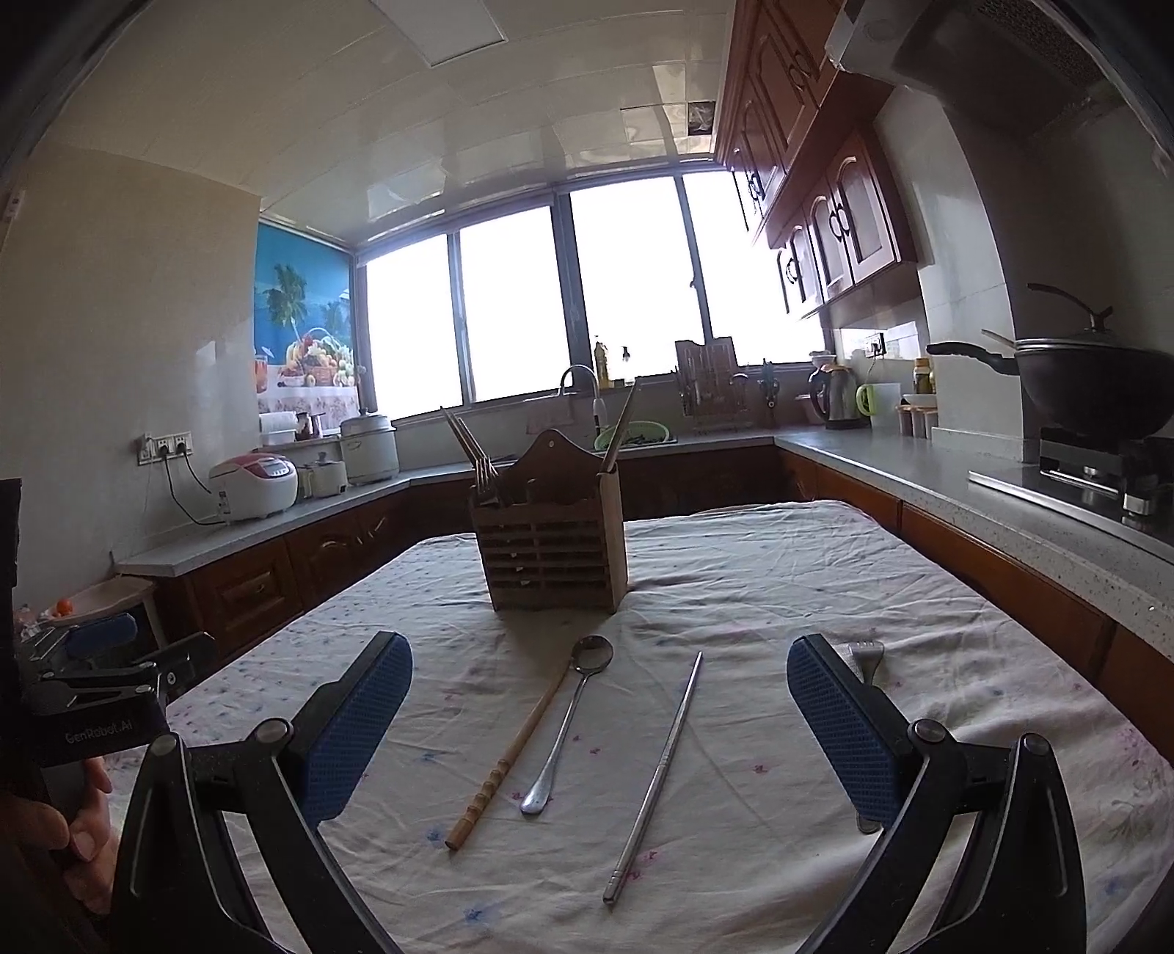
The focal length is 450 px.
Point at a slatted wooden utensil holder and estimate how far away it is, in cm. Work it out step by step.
Location: (552, 548)
Edges: (540, 434), (555, 607)
Span in the image = √((555 − 540)² + (607 − 434)²) = 174 px
Physical span ≈ 18.9 cm
Distance = focal length × physical span / span in the image = 450 × 18.9 / 174 = 48.9 cm
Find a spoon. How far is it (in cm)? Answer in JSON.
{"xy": [593, 650], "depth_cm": 34.4}
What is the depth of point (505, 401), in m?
2.288
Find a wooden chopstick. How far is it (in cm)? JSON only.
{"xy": [503, 766], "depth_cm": 23.3}
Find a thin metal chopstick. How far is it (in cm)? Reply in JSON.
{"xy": [613, 889], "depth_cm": 14.2}
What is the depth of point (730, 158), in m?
1.670
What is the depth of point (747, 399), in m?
1.828
